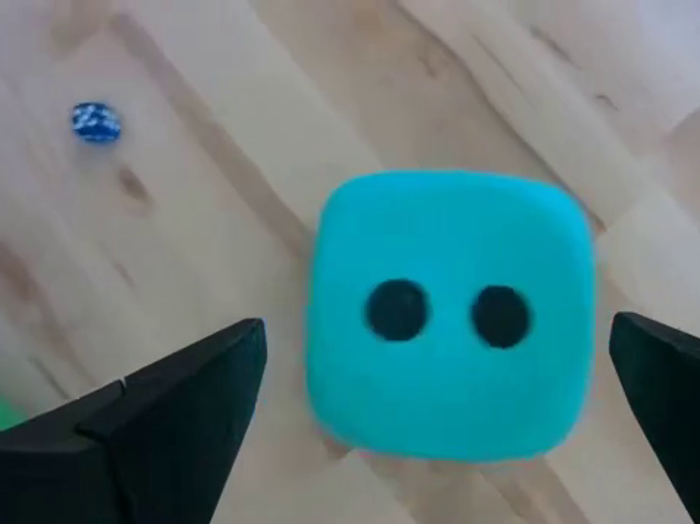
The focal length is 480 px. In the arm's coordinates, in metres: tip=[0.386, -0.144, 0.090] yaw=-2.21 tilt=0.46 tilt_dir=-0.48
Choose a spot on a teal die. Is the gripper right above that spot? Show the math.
Teal die: pixel (452, 308)
Where the gripper would land: (449, 337)
Error right in the picture ≈ 0.000 m
Error up in the picture ≈ 0.008 m
Picture right, in the arm's axes = (cos(yaw), sin(yaw)) = (cos(-2.21), sin(-2.21)) = (-0.597, -0.803)
Picture up, in the arm's axes = (-sin(yaw), cos(yaw)) = (0.803, -0.597)
Move = error right × picture right + error up × picture up = 0.000 × (-0.597, -0.803) + 0.008 × (0.803, -0.597) = (0.006, -0.005) m
Goal = tip + move = (0.386, -0.144) + (0.006, -0.005) = (0.392, -0.149) m
Distance to move = √(0.006² + (-0.005)²) = 0.008 m
Lined up (within 0.02 m)? 0.008 < 0.02, so yes
